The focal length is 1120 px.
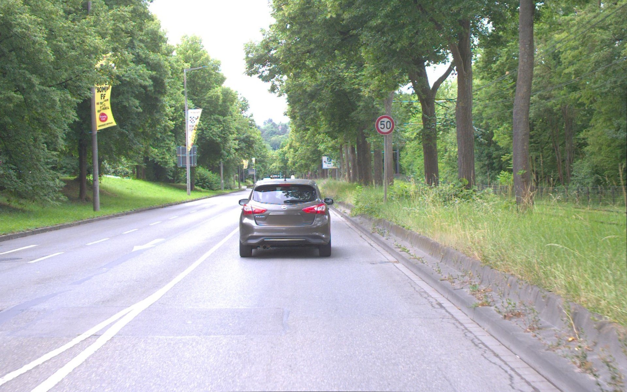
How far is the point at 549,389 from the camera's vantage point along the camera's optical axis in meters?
8.16

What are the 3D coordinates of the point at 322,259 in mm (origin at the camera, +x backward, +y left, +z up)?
(-21276, -219, -1269)

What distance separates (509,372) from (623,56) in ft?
155

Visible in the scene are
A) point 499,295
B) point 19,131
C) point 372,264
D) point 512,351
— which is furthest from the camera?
point 19,131

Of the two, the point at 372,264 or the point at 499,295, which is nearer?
the point at 499,295

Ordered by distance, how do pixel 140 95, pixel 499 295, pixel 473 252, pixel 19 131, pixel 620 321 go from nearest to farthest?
pixel 620 321, pixel 499 295, pixel 473 252, pixel 19 131, pixel 140 95

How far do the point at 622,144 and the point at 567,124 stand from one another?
1852 cm

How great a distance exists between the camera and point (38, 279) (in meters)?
17.4

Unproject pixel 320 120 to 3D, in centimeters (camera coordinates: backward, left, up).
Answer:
(-6666, -55, 426)

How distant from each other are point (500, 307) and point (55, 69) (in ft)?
109

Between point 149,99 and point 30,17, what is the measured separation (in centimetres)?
2104

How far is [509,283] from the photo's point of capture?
41.2ft

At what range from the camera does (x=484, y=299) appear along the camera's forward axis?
12.7m

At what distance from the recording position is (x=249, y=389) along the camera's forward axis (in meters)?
8.16

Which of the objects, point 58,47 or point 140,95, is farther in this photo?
point 140,95

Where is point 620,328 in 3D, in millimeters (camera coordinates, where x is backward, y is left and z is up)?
(-8493, -2351, -1027)

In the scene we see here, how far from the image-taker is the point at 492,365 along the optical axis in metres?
9.28

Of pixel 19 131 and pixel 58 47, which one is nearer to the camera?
pixel 58 47

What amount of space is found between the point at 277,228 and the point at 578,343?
1155 centimetres

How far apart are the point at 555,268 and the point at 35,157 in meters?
39.7

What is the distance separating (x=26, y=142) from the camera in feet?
154

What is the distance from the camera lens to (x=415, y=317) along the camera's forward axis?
40.6 ft

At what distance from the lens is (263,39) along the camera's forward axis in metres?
39.4
